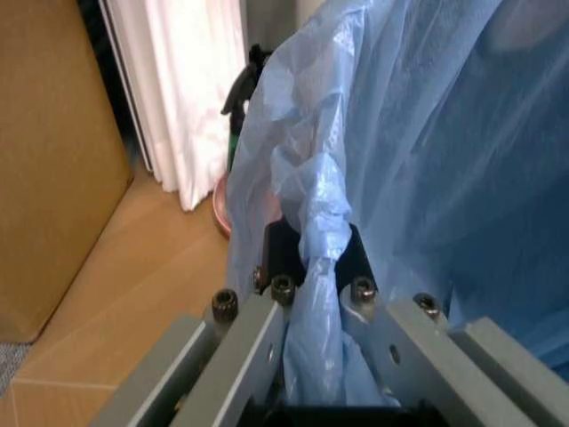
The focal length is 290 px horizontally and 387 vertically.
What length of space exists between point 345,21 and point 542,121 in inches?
5.87

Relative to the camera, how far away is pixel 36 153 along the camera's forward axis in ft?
1.44

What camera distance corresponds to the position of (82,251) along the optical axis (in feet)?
1.75

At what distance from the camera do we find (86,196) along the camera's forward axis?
539mm

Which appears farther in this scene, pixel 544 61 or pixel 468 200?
pixel 468 200

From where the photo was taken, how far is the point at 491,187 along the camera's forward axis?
207mm

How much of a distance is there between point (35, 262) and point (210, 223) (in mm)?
287

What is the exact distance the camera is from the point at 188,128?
1.836 ft

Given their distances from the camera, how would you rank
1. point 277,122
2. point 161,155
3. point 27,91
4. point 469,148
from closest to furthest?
point 277,122
point 469,148
point 27,91
point 161,155

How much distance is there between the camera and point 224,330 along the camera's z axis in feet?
0.30

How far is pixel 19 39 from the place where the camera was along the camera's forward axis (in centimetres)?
40.3

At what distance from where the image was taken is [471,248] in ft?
0.75

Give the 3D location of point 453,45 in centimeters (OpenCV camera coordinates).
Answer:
(9.9, -7.4, 16.5)

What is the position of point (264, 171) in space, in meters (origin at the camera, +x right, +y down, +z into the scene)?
(-0.008, -0.016, 0.137)

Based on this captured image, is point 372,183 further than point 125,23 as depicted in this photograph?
No

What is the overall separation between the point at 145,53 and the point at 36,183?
0.756 feet

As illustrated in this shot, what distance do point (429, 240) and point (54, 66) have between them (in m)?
0.57
